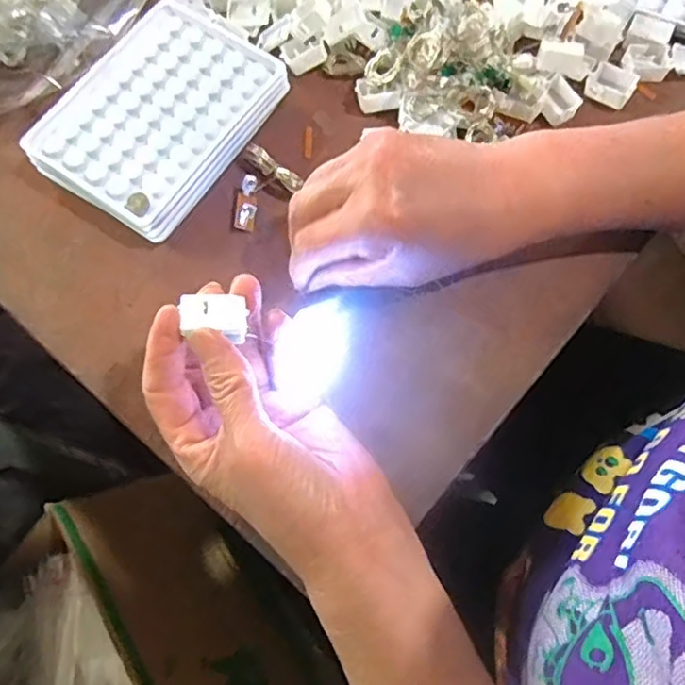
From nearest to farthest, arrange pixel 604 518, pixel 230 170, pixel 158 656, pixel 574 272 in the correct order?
1. pixel 604 518
2. pixel 574 272
3. pixel 230 170
4. pixel 158 656

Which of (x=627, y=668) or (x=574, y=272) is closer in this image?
(x=627, y=668)

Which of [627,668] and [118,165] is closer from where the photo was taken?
[627,668]

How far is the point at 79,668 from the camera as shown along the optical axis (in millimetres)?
561

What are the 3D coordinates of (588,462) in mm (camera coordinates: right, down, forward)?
(139, 68, 338)

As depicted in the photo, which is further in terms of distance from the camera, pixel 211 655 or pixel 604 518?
pixel 211 655

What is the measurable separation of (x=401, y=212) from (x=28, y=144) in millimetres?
228

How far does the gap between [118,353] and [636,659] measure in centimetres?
27.9

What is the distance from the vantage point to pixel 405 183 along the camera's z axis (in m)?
0.272

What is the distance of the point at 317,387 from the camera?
0.980ft

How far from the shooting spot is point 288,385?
0.965 feet

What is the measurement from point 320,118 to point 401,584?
0.904 feet

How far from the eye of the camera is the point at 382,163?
0.886 feet

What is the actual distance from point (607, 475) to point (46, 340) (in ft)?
1.035

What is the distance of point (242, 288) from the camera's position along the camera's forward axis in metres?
0.264

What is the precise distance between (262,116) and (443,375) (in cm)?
18.8

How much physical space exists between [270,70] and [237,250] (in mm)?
111

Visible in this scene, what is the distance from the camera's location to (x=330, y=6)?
0.381 metres

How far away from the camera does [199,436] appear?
0.268 metres

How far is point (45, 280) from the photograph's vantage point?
1.163 feet

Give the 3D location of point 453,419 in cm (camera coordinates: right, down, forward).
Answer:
(5.7, 4.0, 31.0)

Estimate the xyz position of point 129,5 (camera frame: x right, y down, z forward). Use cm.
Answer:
(-14.6, -23.0, 43.2)

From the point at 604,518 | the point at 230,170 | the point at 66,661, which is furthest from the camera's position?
the point at 66,661
